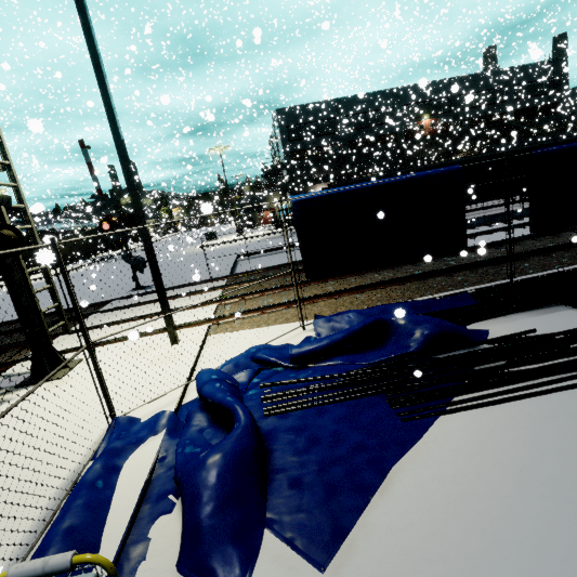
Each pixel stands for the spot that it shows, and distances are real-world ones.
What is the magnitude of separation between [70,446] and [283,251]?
67.7 ft

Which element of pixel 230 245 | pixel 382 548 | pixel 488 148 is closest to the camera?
pixel 382 548

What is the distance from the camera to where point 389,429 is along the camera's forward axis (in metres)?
4.54

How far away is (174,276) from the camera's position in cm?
1989

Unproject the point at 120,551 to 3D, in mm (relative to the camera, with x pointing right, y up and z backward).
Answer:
(-1663, -2598, -3451)

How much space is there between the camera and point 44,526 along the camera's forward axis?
3.82 metres

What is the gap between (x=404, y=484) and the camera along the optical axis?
3.70 m

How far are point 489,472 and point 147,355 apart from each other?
7267 millimetres

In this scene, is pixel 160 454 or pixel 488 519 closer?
pixel 488 519

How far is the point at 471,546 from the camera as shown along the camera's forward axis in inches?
118

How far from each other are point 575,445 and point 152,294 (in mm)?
15254

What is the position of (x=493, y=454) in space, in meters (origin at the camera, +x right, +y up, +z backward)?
(2.26, -1.83, -3.88)

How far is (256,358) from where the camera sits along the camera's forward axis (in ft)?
22.8

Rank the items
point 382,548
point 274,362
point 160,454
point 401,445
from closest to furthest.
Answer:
point 382,548
point 401,445
point 160,454
point 274,362

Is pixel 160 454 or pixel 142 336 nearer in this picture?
pixel 160 454

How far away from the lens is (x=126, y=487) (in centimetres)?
418

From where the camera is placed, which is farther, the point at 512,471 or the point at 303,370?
the point at 303,370

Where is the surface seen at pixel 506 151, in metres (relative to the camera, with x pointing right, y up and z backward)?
(12.79, 8.11, -20.38)

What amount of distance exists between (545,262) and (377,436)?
8601 millimetres

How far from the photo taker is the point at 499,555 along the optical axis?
9.47ft

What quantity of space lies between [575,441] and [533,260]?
7.83 metres

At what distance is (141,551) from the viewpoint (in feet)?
11.5

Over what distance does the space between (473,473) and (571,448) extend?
111cm
